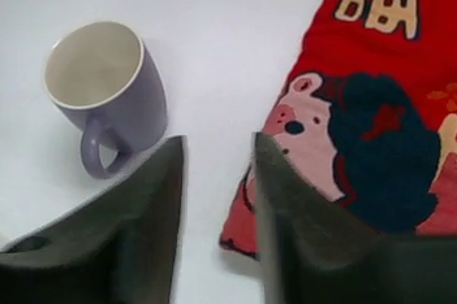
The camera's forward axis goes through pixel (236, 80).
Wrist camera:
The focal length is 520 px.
What are the camera-frame x, y, z coordinates of the purple mug, in inches? The axes are x right, y down, z forward. (-4.4, 0.0, 16.7)
